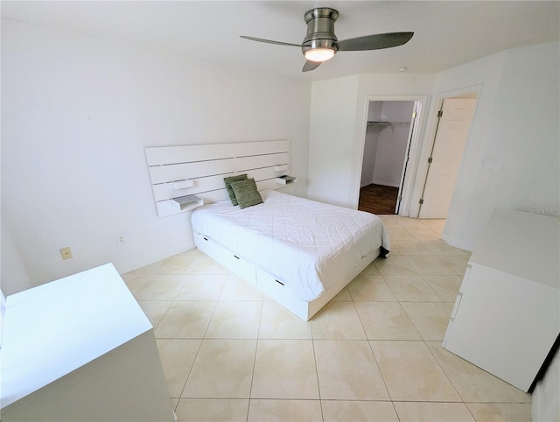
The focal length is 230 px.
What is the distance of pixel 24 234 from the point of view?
1.91 metres

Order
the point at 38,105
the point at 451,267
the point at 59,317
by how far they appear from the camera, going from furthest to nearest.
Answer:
the point at 451,267, the point at 38,105, the point at 59,317

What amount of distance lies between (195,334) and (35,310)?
103cm

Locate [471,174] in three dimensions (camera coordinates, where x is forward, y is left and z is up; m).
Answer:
(2.86, -2.42, 0.46)

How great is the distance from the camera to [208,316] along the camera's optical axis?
1951 millimetres

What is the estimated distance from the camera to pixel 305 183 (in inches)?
178

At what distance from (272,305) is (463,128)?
390cm

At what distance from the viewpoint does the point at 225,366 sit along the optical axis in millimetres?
1540

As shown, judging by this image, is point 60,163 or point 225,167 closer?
point 60,163

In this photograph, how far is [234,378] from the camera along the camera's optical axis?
1467 millimetres

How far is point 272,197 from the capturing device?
10.8 feet

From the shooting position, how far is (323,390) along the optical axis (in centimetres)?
140

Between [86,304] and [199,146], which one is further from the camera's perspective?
[199,146]

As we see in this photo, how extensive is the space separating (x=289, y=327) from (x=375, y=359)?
65 centimetres

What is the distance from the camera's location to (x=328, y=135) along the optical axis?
4023 millimetres

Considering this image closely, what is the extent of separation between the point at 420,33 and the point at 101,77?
286cm

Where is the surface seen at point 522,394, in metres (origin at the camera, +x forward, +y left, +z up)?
(1.37, -1.47, -1.11)

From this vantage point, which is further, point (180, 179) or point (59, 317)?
point (180, 179)

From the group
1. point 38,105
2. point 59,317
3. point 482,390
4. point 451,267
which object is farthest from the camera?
point 451,267

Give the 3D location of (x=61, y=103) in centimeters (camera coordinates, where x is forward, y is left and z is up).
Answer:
(191, 184, 90)

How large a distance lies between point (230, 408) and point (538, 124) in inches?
142

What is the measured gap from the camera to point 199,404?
4.36 ft

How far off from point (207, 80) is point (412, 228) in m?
3.64
